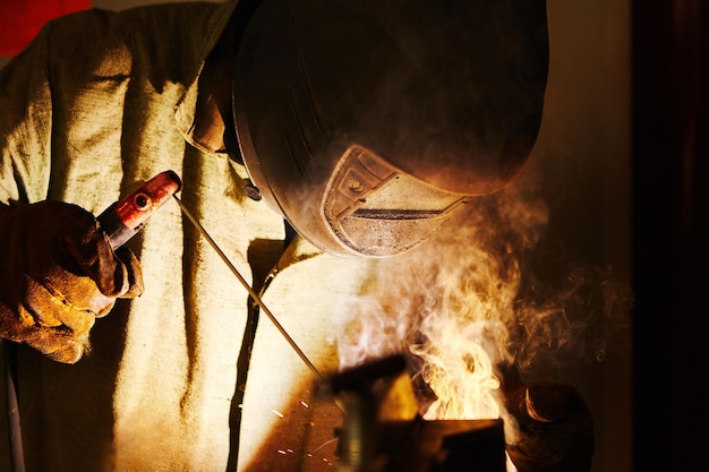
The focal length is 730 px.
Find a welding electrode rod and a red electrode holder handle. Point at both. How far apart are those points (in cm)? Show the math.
Welding electrode rod: at (247, 286), depth: about 75.9 cm
Red electrode holder handle: at (137, 207), depth: about 68.1 cm
Gap across the image: about 12.0 cm
Depth gap = 75.9 - 68.1 = 7.8 cm
Distance = sqrt(gap across the image^2 + depth gap^2) = sqrt(12.0^2 + 7.8^2) = 14.3 cm
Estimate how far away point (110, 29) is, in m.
0.823
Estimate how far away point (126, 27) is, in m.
0.829
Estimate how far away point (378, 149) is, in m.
0.628
